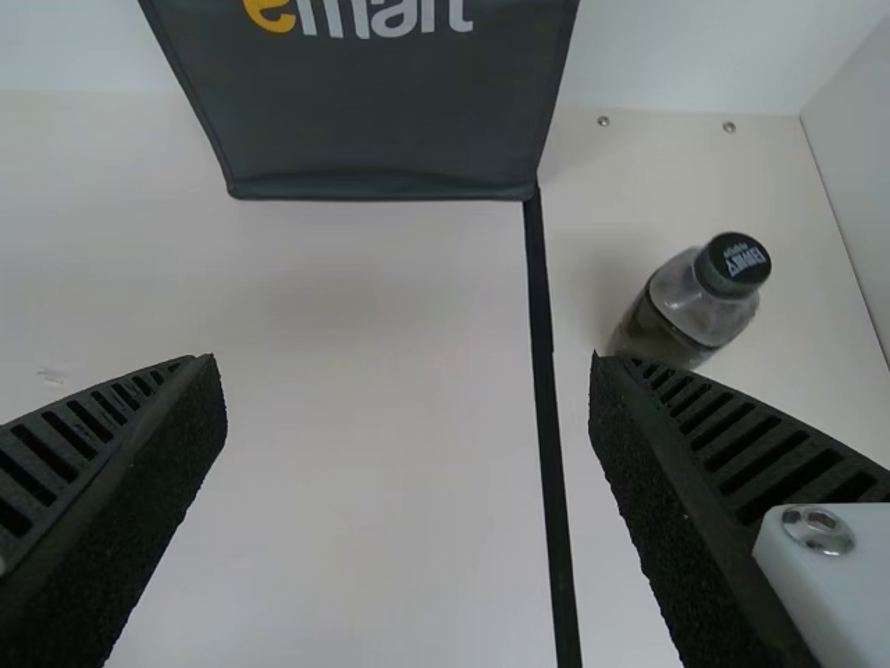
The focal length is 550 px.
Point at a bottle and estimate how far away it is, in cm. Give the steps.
Position in the image: (700, 299)
Endpoints: (657, 270), (727, 341)
Size in pixels = √((727 - 657)² + (341 - 270)²) = 100 px
True size ≈ 6.4 cm
Depth = focal length · true size / size in pixels = 550 · 6.4 / 100 = 35.2 cm
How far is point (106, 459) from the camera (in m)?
0.080
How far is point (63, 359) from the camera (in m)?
0.452
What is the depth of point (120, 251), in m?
0.498
